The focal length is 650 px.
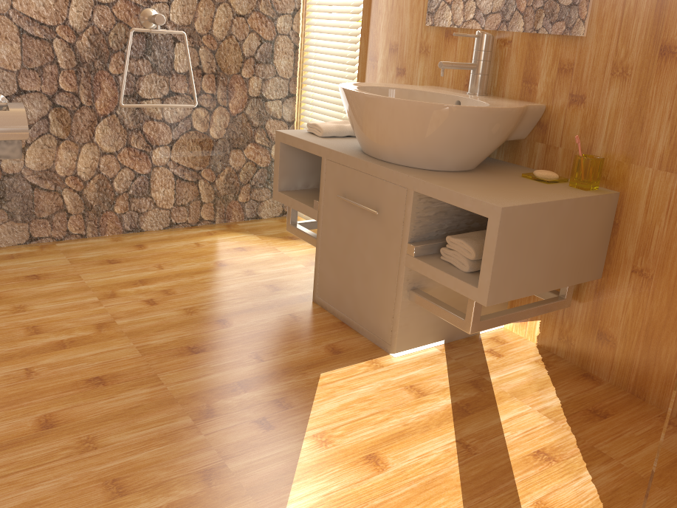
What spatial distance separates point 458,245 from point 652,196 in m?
0.54

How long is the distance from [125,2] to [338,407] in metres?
1.88

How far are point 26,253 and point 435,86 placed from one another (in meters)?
1.73

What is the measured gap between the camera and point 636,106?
1.79 metres

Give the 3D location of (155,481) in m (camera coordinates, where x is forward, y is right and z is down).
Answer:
(1.42, -0.39, 0.49)

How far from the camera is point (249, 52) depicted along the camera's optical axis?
2990 millimetres

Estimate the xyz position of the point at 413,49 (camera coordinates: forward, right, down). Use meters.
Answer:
(2.51, 0.29, -0.78)

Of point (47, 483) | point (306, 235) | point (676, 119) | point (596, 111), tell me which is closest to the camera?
point (47, 483)

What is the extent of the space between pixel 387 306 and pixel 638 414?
0.77 meters

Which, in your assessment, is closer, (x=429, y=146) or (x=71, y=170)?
(x=429, y=146)

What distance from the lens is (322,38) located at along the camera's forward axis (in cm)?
299

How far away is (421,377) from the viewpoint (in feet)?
6.31

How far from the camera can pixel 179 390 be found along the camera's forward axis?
177 centimetres

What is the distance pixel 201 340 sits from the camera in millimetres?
2046

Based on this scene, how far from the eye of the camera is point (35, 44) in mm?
2499

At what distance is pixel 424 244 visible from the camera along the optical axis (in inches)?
75.0

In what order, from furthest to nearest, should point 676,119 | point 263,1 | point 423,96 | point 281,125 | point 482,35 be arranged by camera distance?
point 281,125 > point 263,1 > point 423,96 > point 482,35 > point 676,119

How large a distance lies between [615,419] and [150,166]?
2.11 metres

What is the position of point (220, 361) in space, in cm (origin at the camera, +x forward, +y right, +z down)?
(193, -35, 32)

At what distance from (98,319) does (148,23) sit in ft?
4.17

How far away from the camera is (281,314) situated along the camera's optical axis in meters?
2.27

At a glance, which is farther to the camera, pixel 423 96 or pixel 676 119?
pixel 423 96
